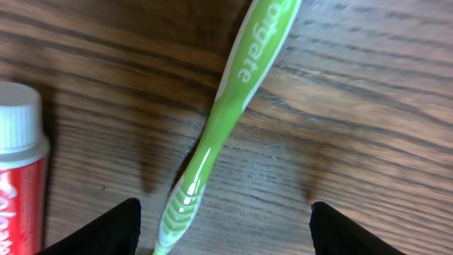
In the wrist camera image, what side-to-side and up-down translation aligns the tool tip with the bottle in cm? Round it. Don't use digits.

Seven centimetres to the left, three centimetres up.

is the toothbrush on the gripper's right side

Yes.

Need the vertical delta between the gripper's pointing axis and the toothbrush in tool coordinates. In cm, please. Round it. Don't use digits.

Seven centimetres up.

